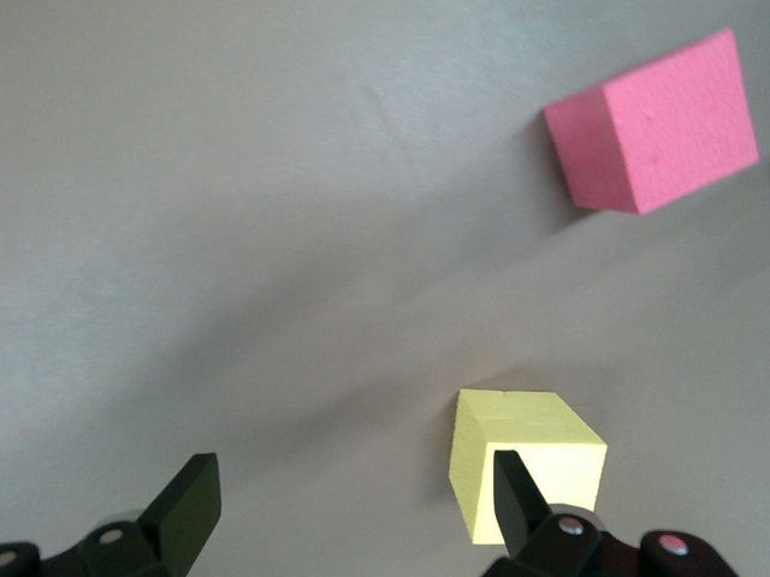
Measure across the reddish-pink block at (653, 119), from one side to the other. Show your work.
Real size ≈ 5.9 cm
Edge pixels: (632, 70), (686, 193)
Size in the image = √((686 - 632)² + (193 - 70)²) = 134 px
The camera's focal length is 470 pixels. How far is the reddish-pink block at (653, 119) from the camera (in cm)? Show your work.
Distance = focal length · real size / size in the image = 470 · 5.9 / 134 = 20.7 cm
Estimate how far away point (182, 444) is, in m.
0.273
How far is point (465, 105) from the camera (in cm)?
24.5
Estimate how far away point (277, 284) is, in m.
0.257
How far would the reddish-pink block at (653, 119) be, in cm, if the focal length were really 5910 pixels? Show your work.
Distance = focal length · real size / size in the image = 5910 · 5.9 / 134 = 260.2 cm
